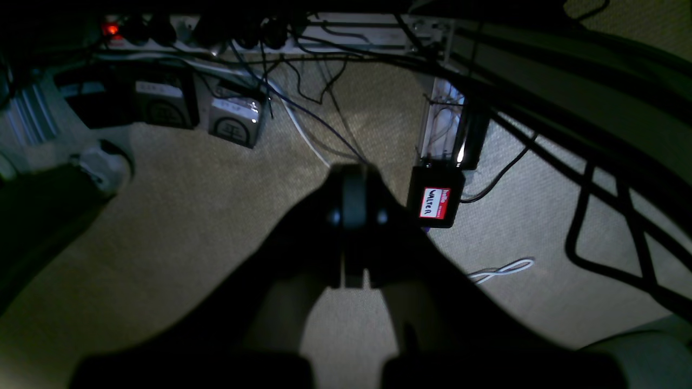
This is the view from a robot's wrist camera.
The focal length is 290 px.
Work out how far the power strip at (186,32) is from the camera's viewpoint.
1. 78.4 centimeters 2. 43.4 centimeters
2. 43.4 centimeters
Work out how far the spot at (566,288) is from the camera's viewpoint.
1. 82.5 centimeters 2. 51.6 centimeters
1. 82.5 centimeters
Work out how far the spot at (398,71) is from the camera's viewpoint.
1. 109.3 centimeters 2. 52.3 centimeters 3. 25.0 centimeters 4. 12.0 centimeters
2. 52.3 centimeters
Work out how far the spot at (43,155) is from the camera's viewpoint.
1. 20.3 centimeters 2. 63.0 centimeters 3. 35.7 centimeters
2. 63.0 centimeters
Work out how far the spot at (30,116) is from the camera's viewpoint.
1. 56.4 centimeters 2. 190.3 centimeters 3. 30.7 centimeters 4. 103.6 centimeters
1. 56.4 centimeters
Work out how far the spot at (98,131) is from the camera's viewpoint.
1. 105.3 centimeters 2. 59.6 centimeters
2. 59.6 centimeters
